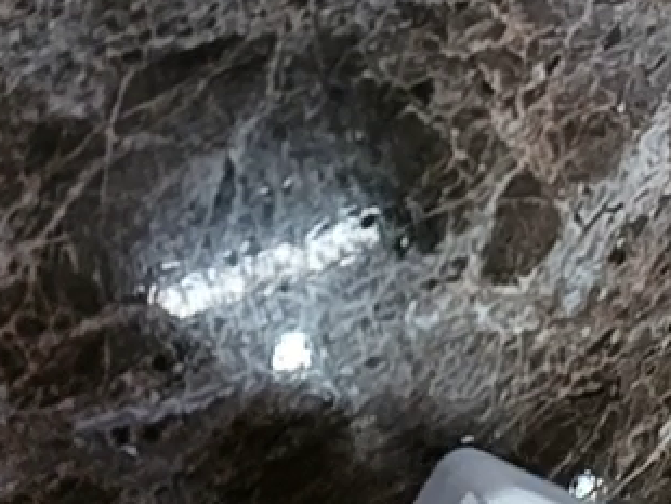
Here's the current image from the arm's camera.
Out of point <546, 390> and point <293, 135>, closest to the camera is point <293, 135>.
The photo places point <243, 171> at a depth of 0.086 m.
By my estimate, point <165, 500> is 0.093 m from the camera.
Point <66, 22> sits 0.072 m from the camera.
Point <102, 37> is at a depth of 0.074 m.
The z-distance from the camera to point <267, 264> is 0.091 m.
A straight line from point <293, 135> to point <267, 264> would be 0.016 m long.
